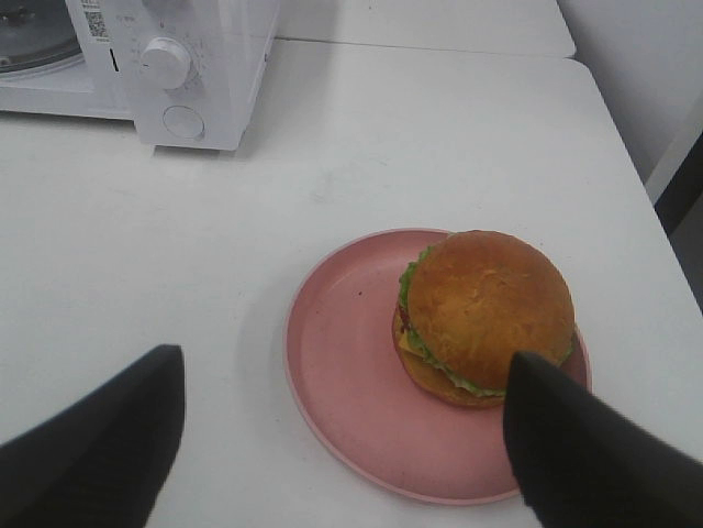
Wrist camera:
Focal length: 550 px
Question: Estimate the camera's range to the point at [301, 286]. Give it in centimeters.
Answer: 39.8 centimetres

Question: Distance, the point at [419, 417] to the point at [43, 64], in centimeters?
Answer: 45.9 centimetres

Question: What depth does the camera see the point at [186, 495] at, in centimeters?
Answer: 33.1 centimetres

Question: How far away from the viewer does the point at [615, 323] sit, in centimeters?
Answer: 42.3 centimetres

